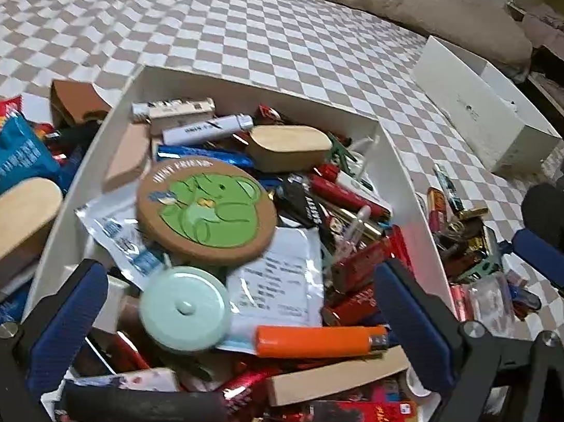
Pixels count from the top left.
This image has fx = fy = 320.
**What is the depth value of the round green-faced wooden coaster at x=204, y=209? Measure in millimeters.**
205 millimeters

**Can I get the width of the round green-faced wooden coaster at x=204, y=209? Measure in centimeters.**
9.3 centimeters

